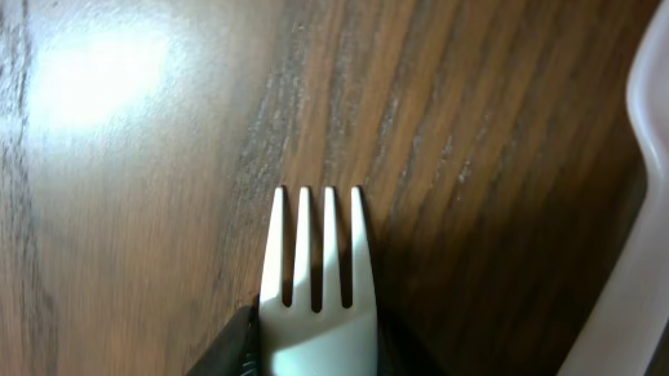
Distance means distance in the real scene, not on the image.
Question: How distant is point 94,41 from point 177,240? A rough figure will do.
Answer: ~4 cm

Question: Distance of point 216,176 relative to point 570,123? A rough figure will do.
Answer: ~7 cm

Question: Could you estimate how far point 160,255 is from the camera? A rough figure will do.
Answer: ~9 cm

Question: Quick one: depth of point 177,240? A rough figure will do.
Answer: ~9 cm

Question: depth of point 53,242
A rough figure will do.
Answer: ~9 cm

